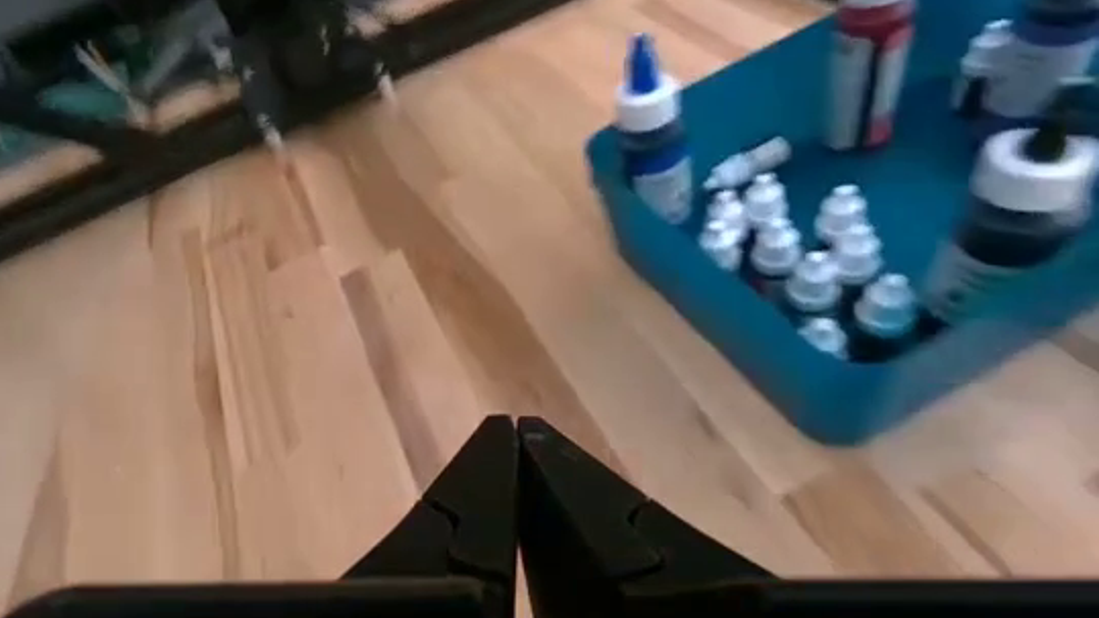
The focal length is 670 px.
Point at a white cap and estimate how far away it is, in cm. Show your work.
Location: (810, 286)
Opposite edges: (812, 253), (812, 311)
Size in the image = 311 - 253 = 58 px
Real size ~ 2.4 cm
Distance = focal length * real size / size in the image = 670 * 2.4 / 58 = 27.7 cm
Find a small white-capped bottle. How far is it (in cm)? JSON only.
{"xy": [843, 213], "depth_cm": 29.0}
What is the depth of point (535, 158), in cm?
45.9
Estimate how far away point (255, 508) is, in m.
0.330
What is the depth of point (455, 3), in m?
0.632
